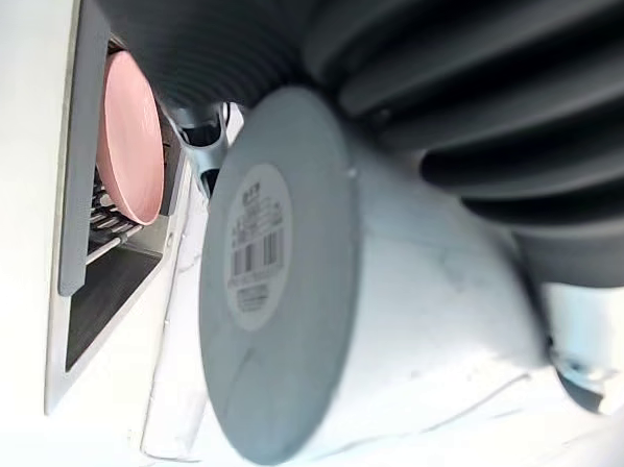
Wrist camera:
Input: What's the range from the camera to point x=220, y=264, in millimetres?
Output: 96 millimetres
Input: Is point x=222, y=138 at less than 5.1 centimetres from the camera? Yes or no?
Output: no
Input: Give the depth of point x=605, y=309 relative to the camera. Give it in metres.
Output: 0.056 metres
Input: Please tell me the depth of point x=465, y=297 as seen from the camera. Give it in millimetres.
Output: 61 millimetres
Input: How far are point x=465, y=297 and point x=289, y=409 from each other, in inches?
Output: 1.6 inches
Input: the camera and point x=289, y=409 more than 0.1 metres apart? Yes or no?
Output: no
